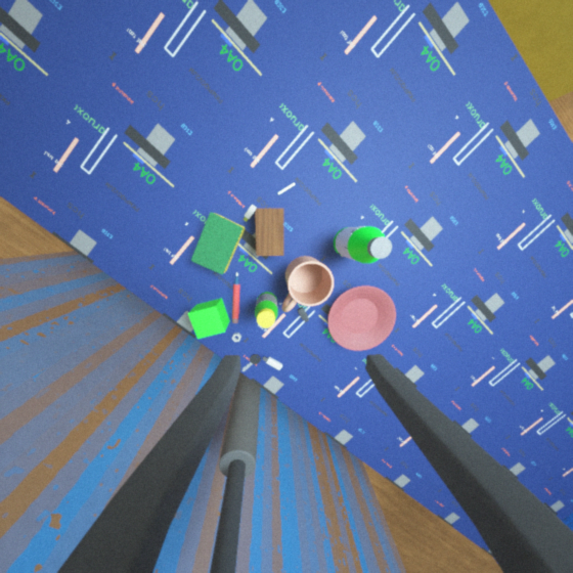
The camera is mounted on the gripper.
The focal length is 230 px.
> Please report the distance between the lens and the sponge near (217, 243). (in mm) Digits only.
411
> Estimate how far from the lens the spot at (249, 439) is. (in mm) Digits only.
589
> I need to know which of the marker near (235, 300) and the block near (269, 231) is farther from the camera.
marker
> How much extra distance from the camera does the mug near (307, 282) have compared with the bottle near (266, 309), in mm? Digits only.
84
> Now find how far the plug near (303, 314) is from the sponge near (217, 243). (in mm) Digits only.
222
